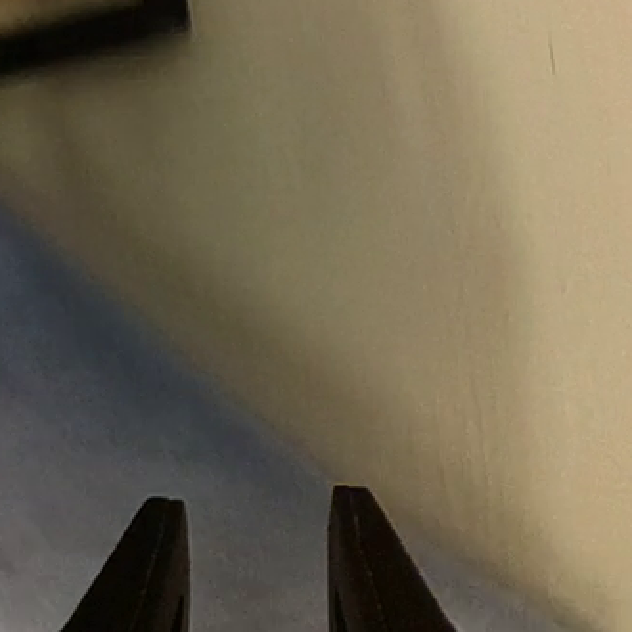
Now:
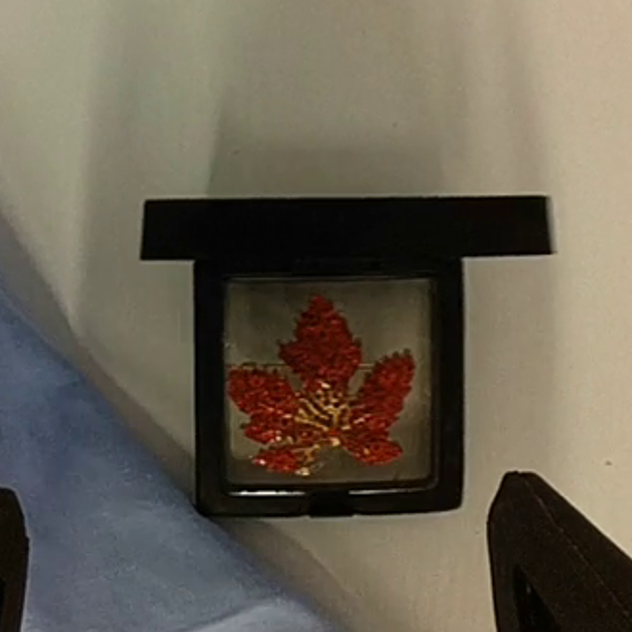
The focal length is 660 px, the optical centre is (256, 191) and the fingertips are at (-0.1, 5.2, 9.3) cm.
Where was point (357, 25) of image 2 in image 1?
out of view
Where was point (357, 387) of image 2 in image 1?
out of view
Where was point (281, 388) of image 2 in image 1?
out of view
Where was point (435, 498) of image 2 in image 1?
[149, 15]
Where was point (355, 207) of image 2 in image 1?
out of view
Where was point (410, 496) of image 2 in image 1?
[115, 20]
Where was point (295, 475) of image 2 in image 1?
out of view
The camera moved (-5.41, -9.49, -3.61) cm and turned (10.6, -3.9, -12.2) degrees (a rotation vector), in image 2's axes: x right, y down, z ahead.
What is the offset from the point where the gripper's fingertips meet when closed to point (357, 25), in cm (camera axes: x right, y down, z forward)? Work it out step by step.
Match in image 1: out of view, so can't triangulate
Estimated depth ≈ 19.1 cm
Right of the camera = (x - centre x) · depth / focal length = (357 - 256) · 19.1 / 660 = 2.9 cm
Down from the camera = (y - centre y) · depth / focal length = (25 - 191) · 19.1 / 660 = -4.8 cm
From the fingertips = (right, down, depth) - fingertips = (2.9, -4.8, 19.1) - (-0.1, 5.2, 9.3) = (3.0, -10.0, 9.8) cm
Between the fingers? no
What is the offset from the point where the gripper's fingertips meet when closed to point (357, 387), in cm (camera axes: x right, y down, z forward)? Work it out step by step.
Match in image 1: out of view, so can't triangulate
Estimated depth ≈ 16.1 cm
Right of the camera ≈ 2.6 cm
Down from the camera ≈ 5.0 cm
From the fingertips = (right, down, depth) - fingertips = (2.6, 5.0, 16.1) - (-0.1, 5.2, 9.3) = (2.7, -0.2, 6.8) cm
Between the fingers? no
